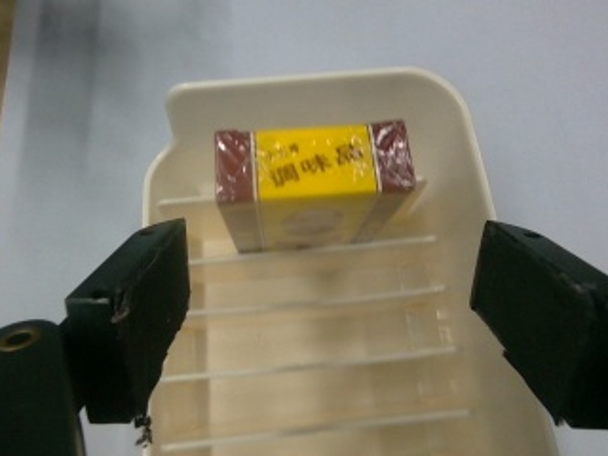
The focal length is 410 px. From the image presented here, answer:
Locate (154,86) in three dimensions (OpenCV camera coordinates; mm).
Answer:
(-101, -96, 274)

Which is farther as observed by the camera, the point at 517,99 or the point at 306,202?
the point at 517,99

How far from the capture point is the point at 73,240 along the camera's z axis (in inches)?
9.47

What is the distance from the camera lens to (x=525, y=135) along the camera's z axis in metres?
0.278

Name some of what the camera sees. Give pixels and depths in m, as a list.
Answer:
- box [316, 187]: 0.121 m
- rack [458, 151]: 0.172 m

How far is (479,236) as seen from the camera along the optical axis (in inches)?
6.35

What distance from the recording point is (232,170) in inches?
4.77

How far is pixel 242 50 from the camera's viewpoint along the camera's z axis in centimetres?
28.7

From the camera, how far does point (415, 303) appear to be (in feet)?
0.776

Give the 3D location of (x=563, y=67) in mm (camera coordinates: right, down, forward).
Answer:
(183, -114, 296)

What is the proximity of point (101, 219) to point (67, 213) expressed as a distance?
0.021 meters

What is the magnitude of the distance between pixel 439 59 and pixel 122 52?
8.73 inches

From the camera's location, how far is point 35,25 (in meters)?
0.283

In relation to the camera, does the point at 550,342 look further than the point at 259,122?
No

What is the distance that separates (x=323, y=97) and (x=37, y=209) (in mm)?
188

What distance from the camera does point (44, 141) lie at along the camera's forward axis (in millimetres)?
258

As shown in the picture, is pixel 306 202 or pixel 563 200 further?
pixel 563 200

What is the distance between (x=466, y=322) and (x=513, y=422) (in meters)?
0.039
